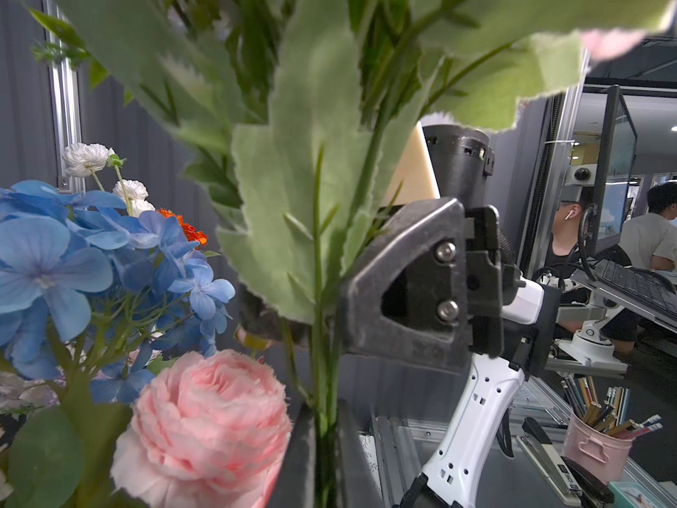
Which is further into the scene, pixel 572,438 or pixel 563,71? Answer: Pixel 572,438 sits farther back.
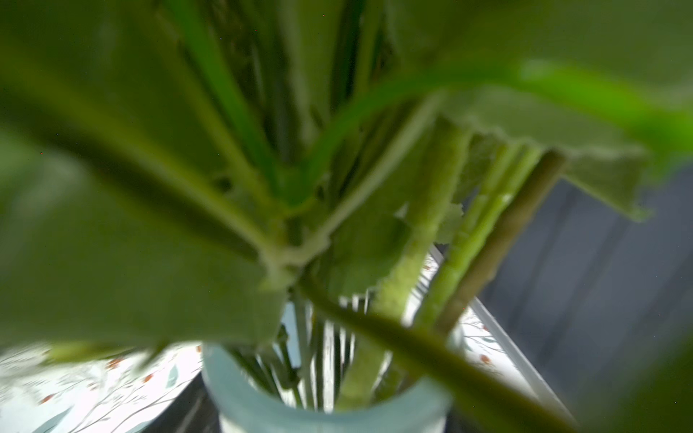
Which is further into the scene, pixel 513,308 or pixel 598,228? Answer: Pixel 513,308 sits farther back.
